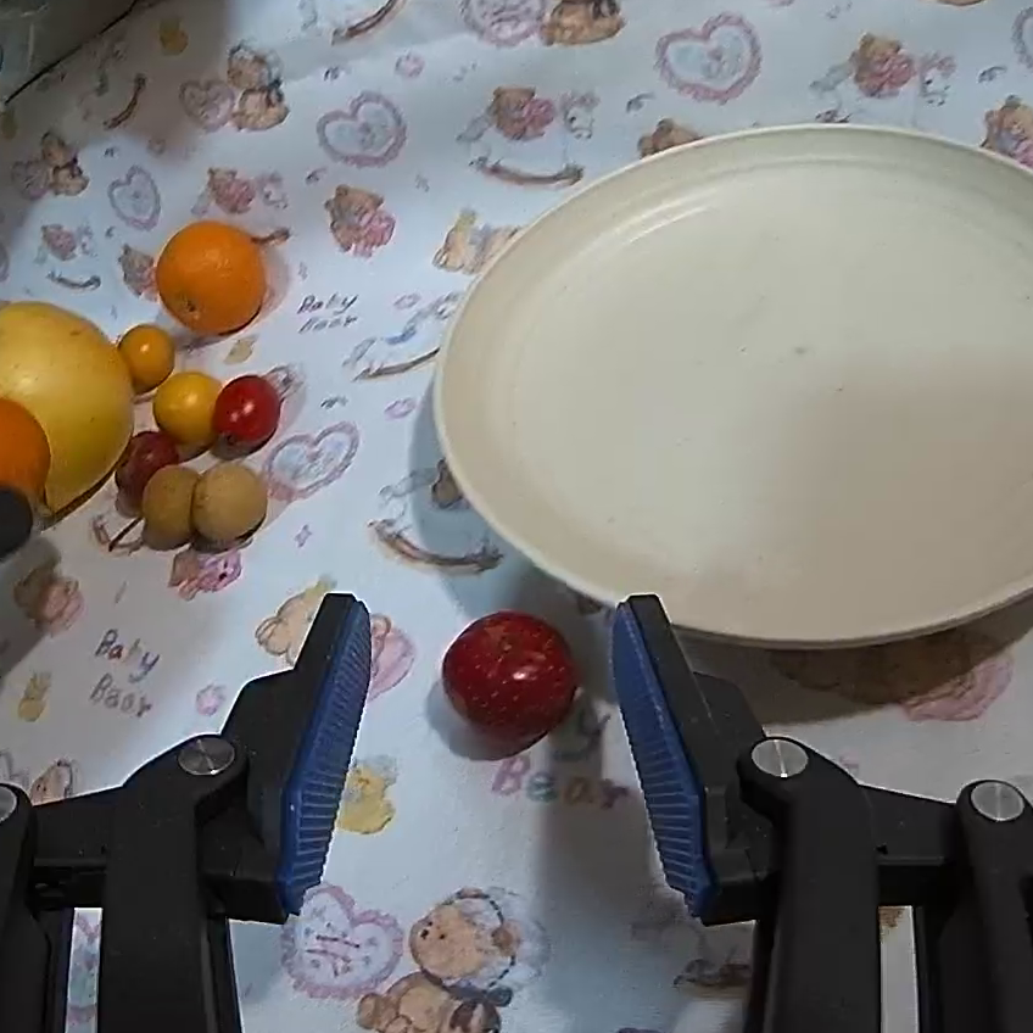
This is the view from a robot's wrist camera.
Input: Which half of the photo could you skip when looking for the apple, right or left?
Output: Right
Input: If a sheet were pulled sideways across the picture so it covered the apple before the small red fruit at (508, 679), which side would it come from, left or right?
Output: Left
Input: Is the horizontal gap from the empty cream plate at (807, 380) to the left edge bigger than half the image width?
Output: Yes
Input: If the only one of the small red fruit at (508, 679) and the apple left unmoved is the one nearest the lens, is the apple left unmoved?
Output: No
